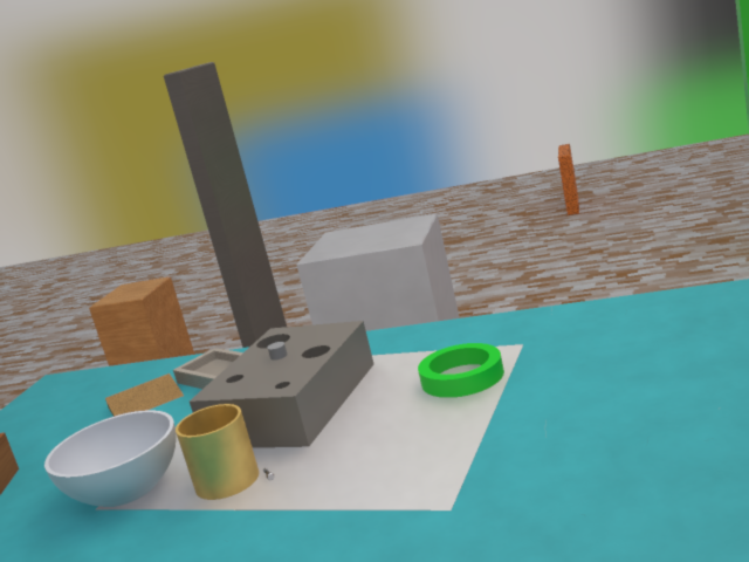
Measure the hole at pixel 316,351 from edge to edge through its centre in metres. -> 0.038 meters
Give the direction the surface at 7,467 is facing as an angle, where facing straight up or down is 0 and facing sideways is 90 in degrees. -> 90 deg
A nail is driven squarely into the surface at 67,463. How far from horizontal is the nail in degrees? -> 19 deg
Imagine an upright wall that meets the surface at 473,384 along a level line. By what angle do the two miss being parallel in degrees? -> 0 deg
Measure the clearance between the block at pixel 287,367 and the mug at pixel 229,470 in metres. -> 0.005 meters
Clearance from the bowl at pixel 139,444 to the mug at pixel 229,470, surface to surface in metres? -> 0.020 meters
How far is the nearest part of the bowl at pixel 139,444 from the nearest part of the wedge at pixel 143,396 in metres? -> 0.152 meters
